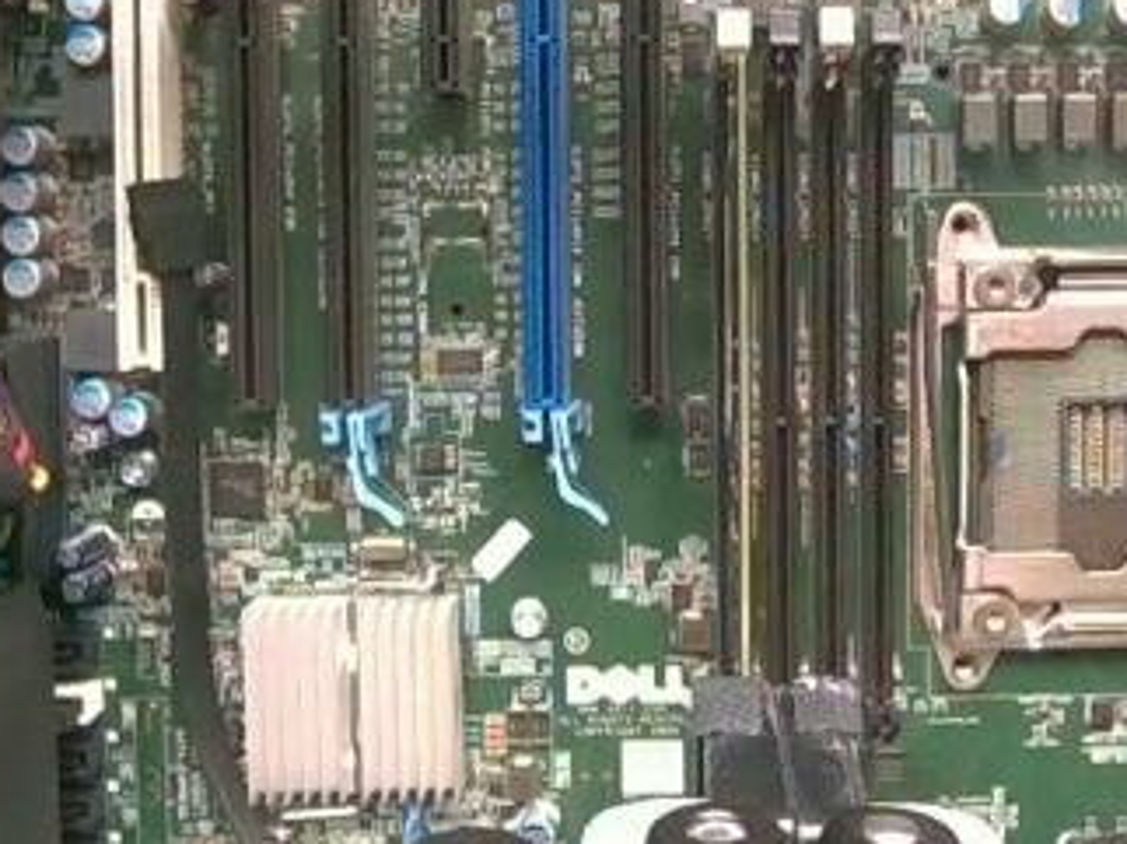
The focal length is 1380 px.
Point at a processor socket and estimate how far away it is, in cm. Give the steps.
Pixel: (1097, 418)
Edges: (1091, 248), (1096, 647)
Apparent size = sqrt((1096 - 1091)**2 + (647 - 248)**2) = 399 px
Physical size ~ 8.4 cm
Depth = focal length * physical size / apparent size = 1380 * 8.4 / 399 = 29.1 cm
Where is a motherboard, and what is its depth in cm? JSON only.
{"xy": [757, 180], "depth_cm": 28.9}
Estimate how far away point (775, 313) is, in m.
0.29
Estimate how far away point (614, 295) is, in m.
0.29
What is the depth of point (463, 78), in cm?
28.2
